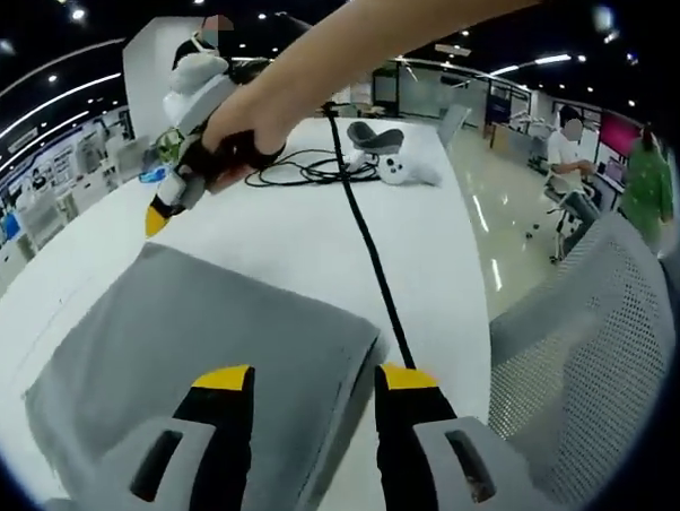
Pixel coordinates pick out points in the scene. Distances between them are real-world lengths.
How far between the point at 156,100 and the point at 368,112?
472.7cm

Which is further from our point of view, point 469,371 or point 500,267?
point 500,267

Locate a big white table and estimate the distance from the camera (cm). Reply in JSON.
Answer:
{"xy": [310, 245], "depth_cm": 30.5}

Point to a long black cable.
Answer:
(374,256)

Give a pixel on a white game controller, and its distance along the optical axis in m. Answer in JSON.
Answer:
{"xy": [406, 169], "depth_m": 0.446}

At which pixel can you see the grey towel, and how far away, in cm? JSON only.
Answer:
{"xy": [197, 346], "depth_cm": 18.0}

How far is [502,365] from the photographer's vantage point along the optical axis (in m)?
0.172

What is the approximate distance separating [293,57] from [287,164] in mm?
480

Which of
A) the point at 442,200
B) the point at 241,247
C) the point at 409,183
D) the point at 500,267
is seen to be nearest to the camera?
the point at 241,247

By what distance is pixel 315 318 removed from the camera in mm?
215

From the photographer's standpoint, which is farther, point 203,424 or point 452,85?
point 452,85

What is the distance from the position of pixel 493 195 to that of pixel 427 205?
296.3cm

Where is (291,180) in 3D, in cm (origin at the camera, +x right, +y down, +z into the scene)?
(-10.1, -16.0, 48.5)

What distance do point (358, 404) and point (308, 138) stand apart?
912 mm

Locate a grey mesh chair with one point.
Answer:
(598, 346)

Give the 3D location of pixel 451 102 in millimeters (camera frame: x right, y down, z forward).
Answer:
(2987, -3999, 4855)

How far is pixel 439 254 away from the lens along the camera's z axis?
0.958 ft

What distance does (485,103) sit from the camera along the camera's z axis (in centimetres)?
452.7

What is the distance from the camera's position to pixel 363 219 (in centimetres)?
35.7

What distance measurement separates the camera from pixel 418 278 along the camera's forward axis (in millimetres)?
259

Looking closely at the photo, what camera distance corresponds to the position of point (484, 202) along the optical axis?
2406 mm

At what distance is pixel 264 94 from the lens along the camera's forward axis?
5.37 inches
